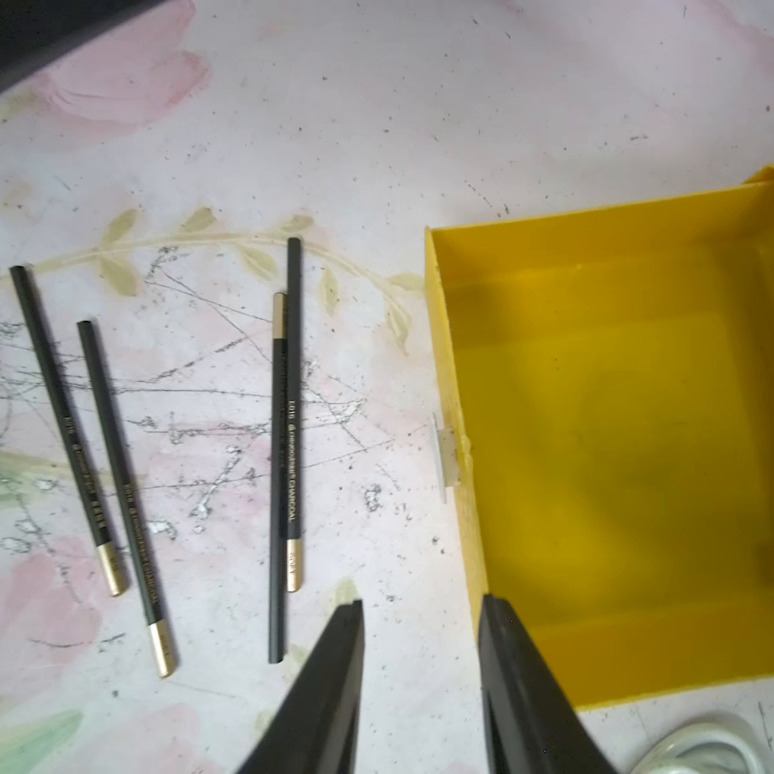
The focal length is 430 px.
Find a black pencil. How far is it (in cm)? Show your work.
Position in the image: (128, 498)
Edges: (87, 320), (169, 675)
Span in pixels = sqrt((169 - 87)^2 + (675 - 320)^2) = 364 px
Physical span: about 17.6 cm
Depth = focal length * physical span / span in pixels = 430 * 17.6 / 364 = 20.8 cm
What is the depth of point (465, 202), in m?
0.259
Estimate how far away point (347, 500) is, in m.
0.230
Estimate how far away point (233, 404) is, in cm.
23.7
